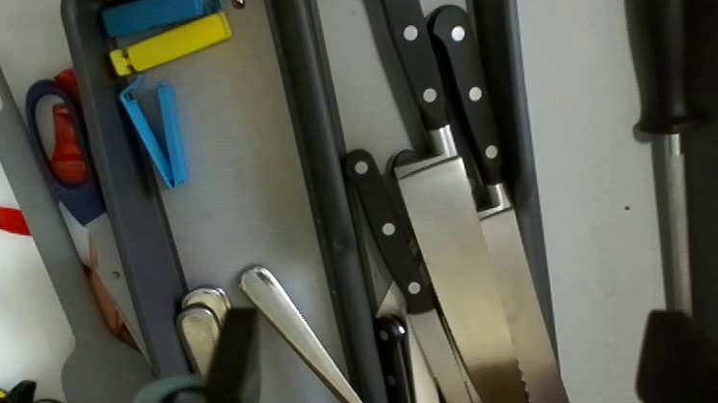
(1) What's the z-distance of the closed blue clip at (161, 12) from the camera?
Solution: about 0.358 m
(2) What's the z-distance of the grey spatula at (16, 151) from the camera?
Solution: about 0.379 m
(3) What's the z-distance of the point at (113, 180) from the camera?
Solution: about 0.357 m
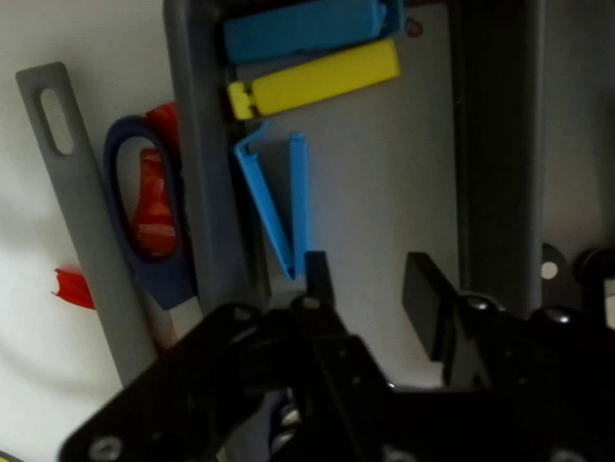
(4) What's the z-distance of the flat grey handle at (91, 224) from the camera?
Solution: about 0.187 m
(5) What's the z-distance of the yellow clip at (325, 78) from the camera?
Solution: about 0.173 m
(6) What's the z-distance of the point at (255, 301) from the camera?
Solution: about 0.192 m
